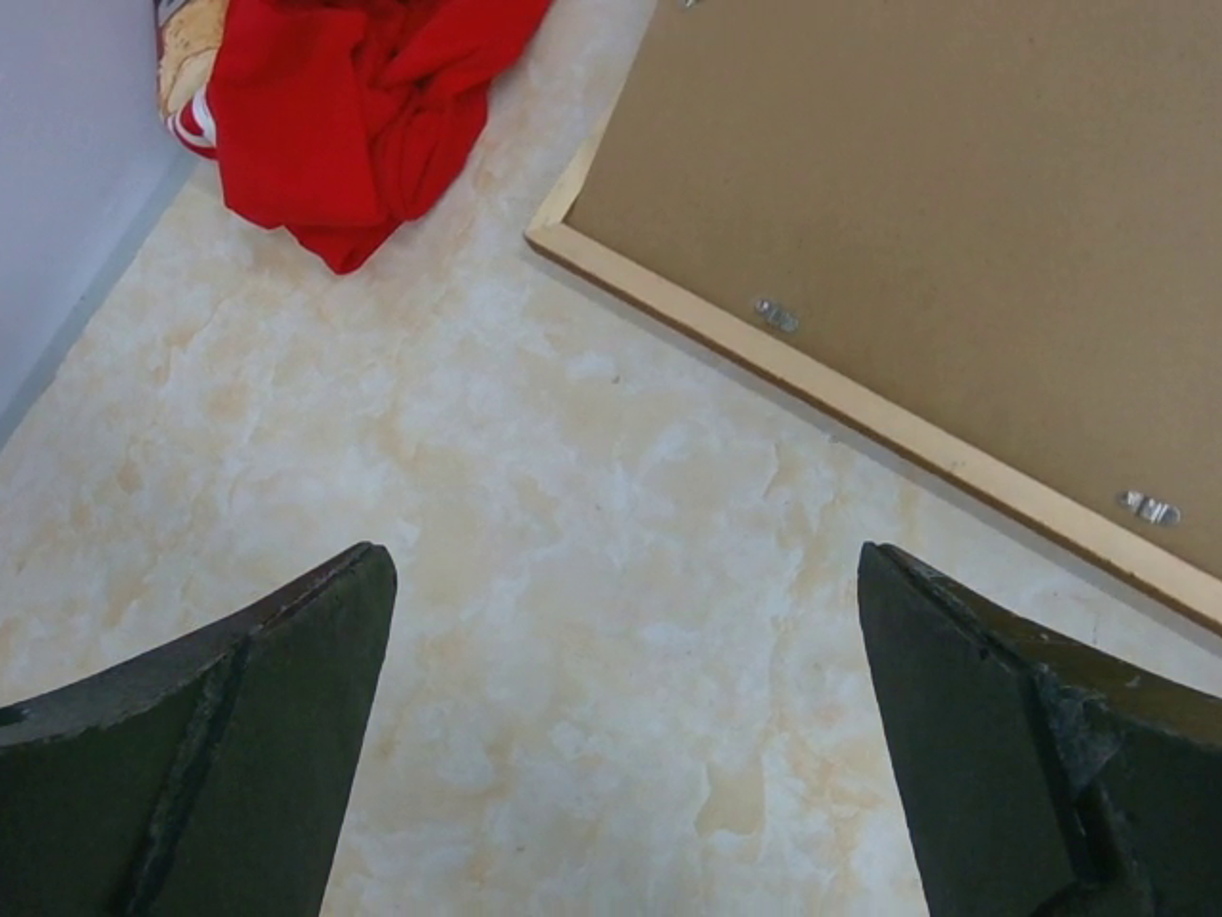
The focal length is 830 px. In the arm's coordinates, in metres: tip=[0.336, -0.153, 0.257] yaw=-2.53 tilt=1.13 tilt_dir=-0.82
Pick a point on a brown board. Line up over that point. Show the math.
Brown board: pixel (1062, 201)
Where the gripper would land: (766, 621)
Error right in the image ~ 0.129 m
Error up in the image ~ 0.161 m
Image right, in the arm's axes = (cos(yaw), sin(yaw)) = (cos(-2.53), sin(-2.53)) = (-0.819, -0.574)
Image up, in the arm's axes = (-sin(yaw), cos(yaw)) = (0.574, -0.819)
Move = error right * image right + error up * image up = 0.129 * (-0.819, -0.574) + 0.161 * (0.574, -0.819) = (-0.013, -0.206) m
Target = tip + move = (0.336, -0.153) + (-0.013, -0.206) = (0.323, -0.359) m
Length of the move = sqrt((-0.013)**2 + (-0.206)**2) = 0.206 m
Lined up already (within 0.02 m)? 0.206 >= 0.02, so no
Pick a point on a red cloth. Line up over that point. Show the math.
Red cloth: pixel (348, 90)
Where the gripper would land: (766, 621)
Error right in the image ~ -0.184 m
Error up in the image ~ 0.253 m
Image right, in the arm's axes = (cos(yaw), sin(yaw)) = (cos(-2.53), sin(-2.53)) = (-0.819, -0.574)
Image up, in the arm's axes = (-sin(yaw), cos(yaw)) = (0.574, -0.819)
Move = error right * image right + error up * image up = -0.184 * (-0.819, -0.574) + 0.253 * (0.574, -0.819) = (0.296, -0.102) m
Target = tip + move = (0.336, -0.153) + (0.296, -0.102) = (0.632, -0.255) m
Length of the move = sqrt(0.296**2 + (-0.102)**2) = 0.313 m
Lined up already (within 0.02 m)? 0.313 >= 0.02, so no
